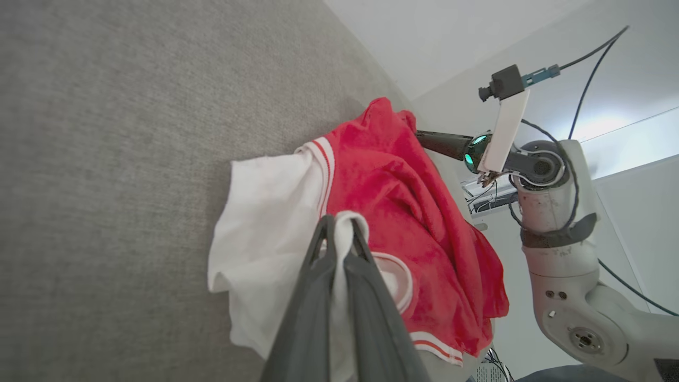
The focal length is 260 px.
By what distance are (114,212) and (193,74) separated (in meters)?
0.07

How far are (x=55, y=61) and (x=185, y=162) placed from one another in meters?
0.05

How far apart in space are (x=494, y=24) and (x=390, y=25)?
0.766 ft

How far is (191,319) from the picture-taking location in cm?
9.9

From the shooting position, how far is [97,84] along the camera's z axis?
3.66 inches

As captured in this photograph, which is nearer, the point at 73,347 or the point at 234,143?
the point at 73,347

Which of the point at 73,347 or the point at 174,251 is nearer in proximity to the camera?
the point at 73,347

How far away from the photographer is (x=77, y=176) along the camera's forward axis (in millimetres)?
83

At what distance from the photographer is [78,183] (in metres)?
0.08

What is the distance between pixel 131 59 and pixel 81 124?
3.6 centimetres

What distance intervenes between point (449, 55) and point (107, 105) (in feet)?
2.28

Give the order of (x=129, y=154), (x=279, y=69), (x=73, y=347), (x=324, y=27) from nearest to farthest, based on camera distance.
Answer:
(x=73, y=347) → (x=129, y=154) → (x=279, y=69) → (x=324, y=27)

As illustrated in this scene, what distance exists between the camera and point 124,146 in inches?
3.71

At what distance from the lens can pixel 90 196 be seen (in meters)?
0.08

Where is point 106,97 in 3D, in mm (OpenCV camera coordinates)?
(-86, -32, 94)

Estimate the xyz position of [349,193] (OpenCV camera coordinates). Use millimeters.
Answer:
(8, 7, 178)

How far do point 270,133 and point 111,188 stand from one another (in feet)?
0.26

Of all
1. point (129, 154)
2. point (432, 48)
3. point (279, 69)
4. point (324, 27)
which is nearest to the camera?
point (129, 154)

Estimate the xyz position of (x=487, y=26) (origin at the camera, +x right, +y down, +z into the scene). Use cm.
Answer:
(32.4, -34.3, 55.1)

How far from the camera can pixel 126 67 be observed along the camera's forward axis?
102mm

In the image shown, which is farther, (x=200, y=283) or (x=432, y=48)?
(x=432, y=48)

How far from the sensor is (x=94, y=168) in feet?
0.28

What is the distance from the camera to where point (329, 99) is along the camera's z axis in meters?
0.20
